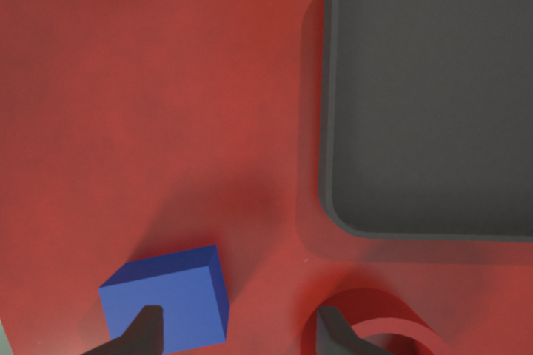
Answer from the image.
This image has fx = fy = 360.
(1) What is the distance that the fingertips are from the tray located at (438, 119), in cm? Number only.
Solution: 21.1
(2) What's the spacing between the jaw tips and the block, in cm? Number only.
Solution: 9.4
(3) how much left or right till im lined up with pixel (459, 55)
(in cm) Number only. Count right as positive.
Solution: 15.4
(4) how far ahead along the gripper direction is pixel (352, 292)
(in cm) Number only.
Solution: 12.4
